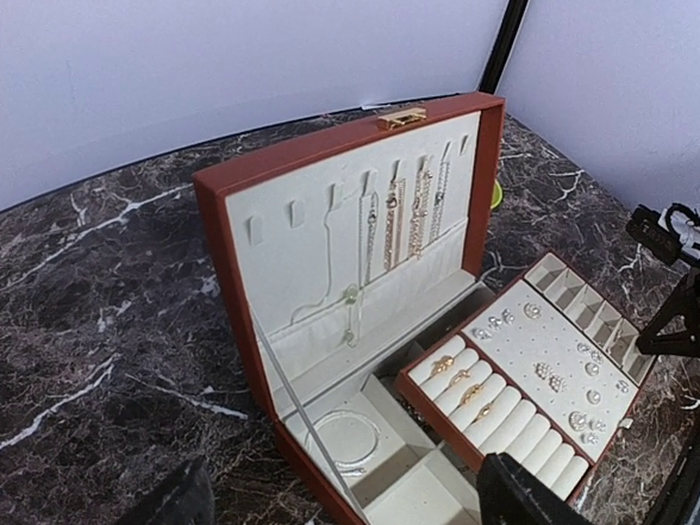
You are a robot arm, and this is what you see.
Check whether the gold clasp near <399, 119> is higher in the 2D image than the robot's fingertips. yes
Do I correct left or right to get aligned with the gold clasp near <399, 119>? right
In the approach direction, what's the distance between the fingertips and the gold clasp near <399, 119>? approx. 17.3 cm
